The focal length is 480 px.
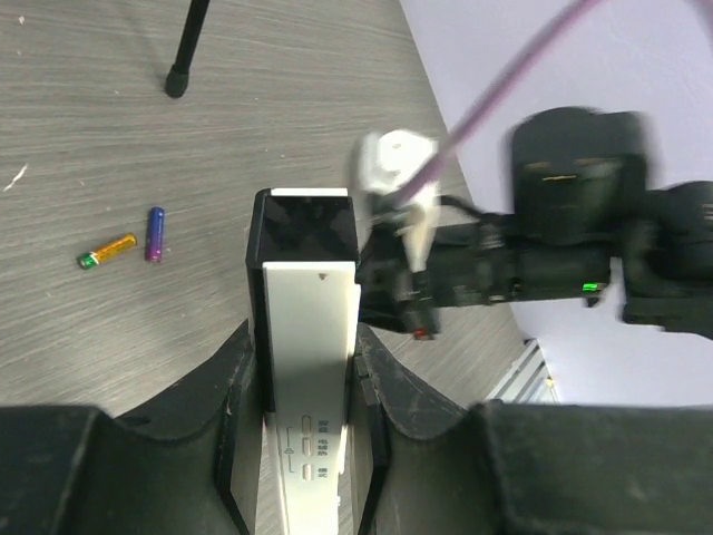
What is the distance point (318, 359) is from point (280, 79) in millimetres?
479

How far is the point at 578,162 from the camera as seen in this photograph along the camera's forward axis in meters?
0.248

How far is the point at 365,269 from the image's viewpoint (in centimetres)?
30.9

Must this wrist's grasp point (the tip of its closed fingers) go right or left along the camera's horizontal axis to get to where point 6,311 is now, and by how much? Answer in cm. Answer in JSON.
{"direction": "left", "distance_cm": 19.5}

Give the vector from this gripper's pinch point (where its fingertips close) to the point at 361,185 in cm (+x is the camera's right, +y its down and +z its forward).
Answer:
(1.9, -6.3, 11.2)

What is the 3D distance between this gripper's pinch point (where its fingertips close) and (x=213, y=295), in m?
0.262

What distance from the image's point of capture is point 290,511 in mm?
165

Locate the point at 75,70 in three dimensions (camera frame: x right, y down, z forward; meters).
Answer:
(-0.213, -0.149, 0.344)

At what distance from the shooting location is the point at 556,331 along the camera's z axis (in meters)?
0.846

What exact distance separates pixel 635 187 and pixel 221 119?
34.3cm

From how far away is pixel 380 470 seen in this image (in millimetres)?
65

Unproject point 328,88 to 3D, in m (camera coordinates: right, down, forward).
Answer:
(-0.036, -0.220, 0.592)

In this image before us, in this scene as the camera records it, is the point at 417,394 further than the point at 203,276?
No

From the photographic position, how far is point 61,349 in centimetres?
29.0

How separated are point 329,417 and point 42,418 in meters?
0.102

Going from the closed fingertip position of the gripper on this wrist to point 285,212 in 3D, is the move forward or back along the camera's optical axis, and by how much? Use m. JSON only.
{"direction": "back", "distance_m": 0.043}

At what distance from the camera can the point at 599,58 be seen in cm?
71.5

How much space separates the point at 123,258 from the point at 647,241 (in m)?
0.335

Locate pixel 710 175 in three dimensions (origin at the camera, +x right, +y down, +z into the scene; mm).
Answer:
(470, -123, 684)

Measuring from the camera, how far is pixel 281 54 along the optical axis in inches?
21.21

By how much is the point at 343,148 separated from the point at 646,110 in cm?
43.9

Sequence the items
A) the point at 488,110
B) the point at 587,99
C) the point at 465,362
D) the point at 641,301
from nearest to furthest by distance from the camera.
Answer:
the point at 641,301
the point at 465,362
the point at 587,99
the point at 488,110

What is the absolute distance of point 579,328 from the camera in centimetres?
82.4

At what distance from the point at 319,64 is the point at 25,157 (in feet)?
1.257

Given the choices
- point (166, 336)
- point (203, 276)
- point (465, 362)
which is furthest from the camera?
point (465, 362)

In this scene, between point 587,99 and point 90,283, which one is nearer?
point 90,283

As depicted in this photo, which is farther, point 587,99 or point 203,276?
point 587,99
